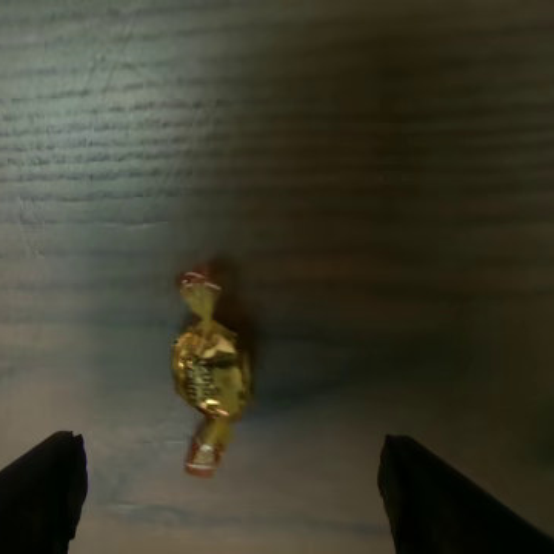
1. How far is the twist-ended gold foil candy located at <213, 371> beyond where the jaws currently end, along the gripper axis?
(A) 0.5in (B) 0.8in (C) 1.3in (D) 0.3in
(C)
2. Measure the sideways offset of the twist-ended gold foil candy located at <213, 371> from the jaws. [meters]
Left by 0.010m
